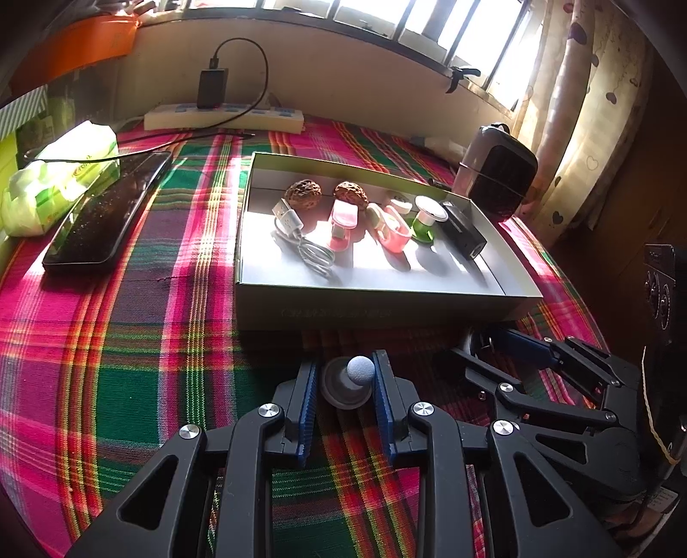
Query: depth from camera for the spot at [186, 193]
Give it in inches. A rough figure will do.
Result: 7 inches
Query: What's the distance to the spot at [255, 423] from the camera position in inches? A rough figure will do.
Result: 3 inches
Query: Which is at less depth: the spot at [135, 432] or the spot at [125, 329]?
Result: the spot at [135, 432]
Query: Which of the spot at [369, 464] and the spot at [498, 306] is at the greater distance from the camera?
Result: the spot at [498, 306]
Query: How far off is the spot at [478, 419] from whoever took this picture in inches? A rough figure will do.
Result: 5 inches
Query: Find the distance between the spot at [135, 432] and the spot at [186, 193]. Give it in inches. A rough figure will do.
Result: 7 inches
